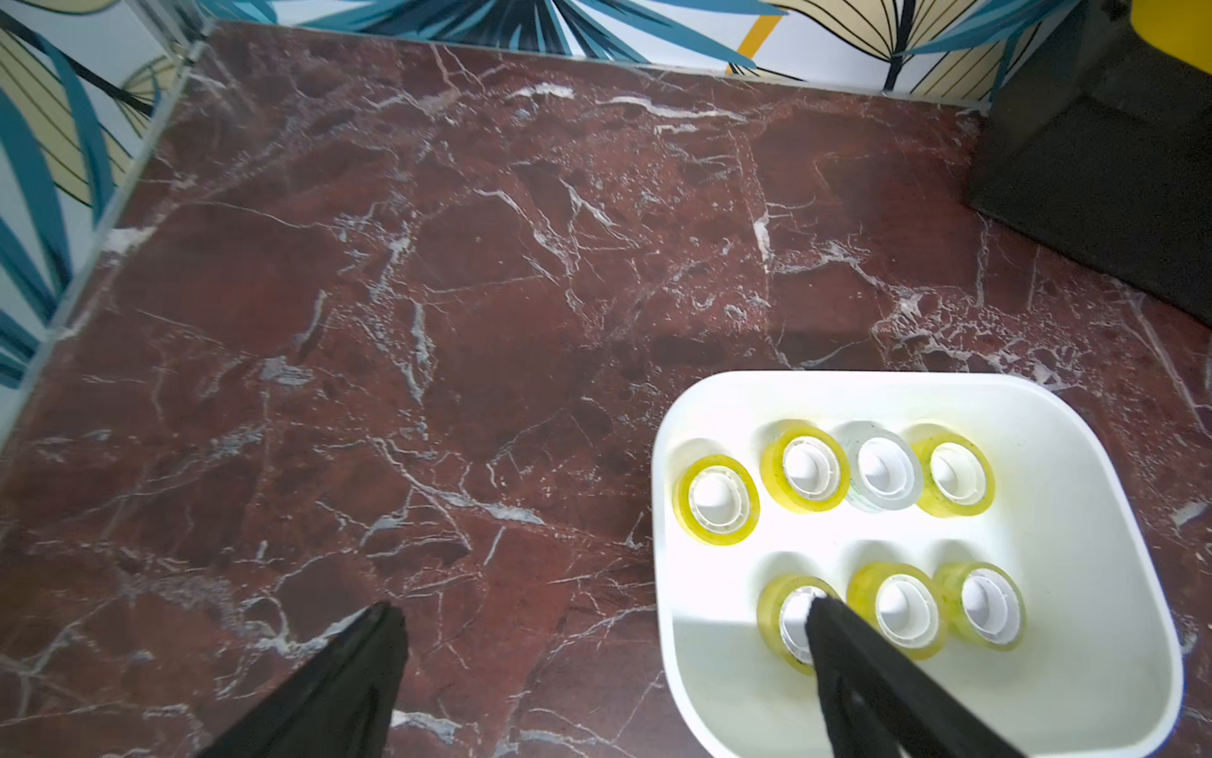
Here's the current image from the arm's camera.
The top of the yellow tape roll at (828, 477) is 0.021 m above the work surface.
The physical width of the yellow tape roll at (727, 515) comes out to 0.050 m.
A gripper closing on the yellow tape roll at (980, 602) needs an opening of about 0.047 m.
